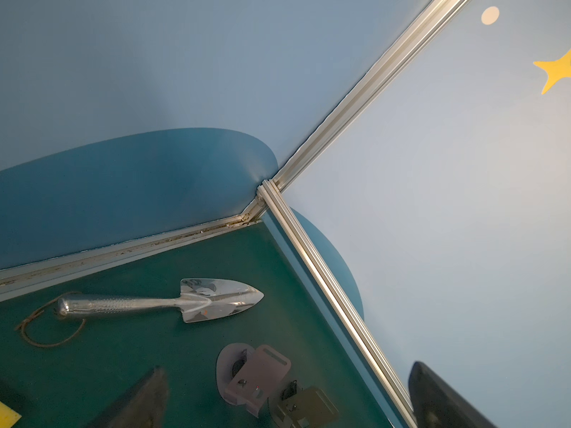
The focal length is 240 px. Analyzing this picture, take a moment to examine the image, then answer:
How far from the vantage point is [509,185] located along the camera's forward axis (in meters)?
0.371

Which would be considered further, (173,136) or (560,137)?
(560,137)

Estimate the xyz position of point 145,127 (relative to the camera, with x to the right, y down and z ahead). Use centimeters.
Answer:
(-14.4, -8.1, 25.8)

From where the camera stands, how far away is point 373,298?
0.507m

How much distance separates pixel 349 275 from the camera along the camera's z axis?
1.733ft

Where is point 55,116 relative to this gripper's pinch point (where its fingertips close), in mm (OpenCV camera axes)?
(-182, -131, 112)

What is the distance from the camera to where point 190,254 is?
0.421 metres

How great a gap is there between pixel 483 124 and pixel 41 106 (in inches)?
20.66

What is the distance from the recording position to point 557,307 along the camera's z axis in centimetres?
35.5

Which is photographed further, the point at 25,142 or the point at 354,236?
the point at 354,236

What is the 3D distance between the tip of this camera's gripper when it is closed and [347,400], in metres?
0.505

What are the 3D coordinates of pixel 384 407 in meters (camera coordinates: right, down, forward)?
(0.230, 0.420, 0.516)

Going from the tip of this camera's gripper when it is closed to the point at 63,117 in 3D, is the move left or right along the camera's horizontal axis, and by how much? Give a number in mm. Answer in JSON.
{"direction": "left", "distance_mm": 179}

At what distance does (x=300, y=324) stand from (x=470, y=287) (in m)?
0.327

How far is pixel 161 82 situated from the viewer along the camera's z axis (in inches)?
9.17

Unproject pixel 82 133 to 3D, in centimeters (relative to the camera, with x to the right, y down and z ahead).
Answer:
(-17.9, -6.6, 22.2)

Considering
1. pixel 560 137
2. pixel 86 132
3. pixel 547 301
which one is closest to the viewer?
pixel 86 132

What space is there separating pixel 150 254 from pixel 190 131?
19.5 cm

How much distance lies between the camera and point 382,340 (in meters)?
0.507

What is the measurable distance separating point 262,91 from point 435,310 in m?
0.469

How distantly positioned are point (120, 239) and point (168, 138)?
6.81 inches

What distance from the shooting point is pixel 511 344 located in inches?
15.35

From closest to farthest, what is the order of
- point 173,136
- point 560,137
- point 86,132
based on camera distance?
point 86,132 < point 173,136 < point 560,137

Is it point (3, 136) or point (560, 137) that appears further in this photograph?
point (560, 137)

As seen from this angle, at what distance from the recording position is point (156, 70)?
222 millimetres

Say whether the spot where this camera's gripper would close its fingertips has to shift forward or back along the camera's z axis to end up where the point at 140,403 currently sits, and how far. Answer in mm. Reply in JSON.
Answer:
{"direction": "back", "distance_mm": 21}

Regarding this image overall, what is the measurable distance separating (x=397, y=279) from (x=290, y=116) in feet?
1.174
